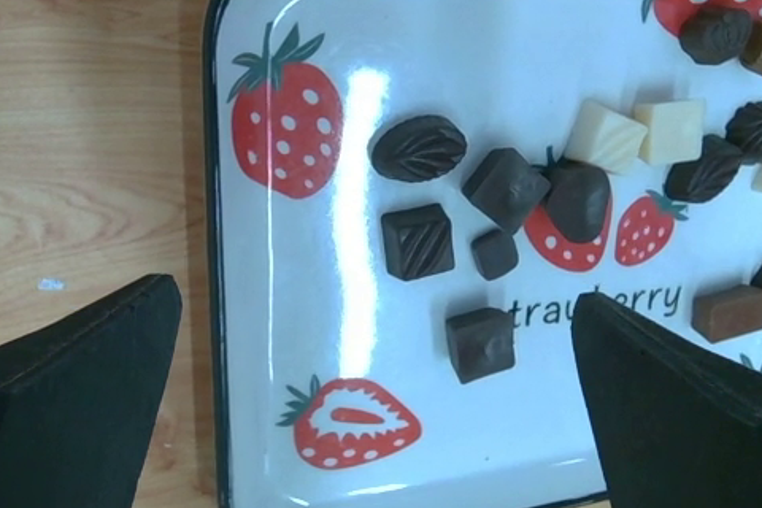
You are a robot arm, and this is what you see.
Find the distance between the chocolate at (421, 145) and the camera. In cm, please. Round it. 26 cm
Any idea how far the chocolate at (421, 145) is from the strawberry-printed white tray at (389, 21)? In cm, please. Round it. 5 cm
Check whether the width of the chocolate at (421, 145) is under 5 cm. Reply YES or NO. YES
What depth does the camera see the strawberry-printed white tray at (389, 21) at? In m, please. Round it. 0.25 m
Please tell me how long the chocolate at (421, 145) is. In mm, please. 35 mm
